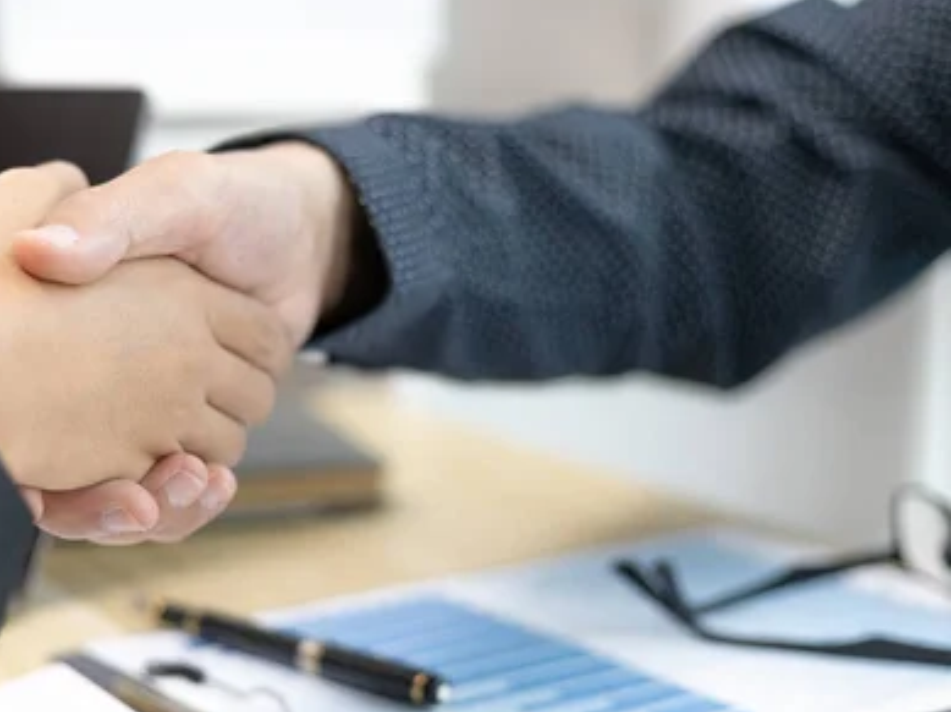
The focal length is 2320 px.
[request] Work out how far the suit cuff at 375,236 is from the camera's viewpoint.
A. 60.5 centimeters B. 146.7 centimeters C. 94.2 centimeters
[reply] C
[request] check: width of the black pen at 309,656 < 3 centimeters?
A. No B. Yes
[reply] B
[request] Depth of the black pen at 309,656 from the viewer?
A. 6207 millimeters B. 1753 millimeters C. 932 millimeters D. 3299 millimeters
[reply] C
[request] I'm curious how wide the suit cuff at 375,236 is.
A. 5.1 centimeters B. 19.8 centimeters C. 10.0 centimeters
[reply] C
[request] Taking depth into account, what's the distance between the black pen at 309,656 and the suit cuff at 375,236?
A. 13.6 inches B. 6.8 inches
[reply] B
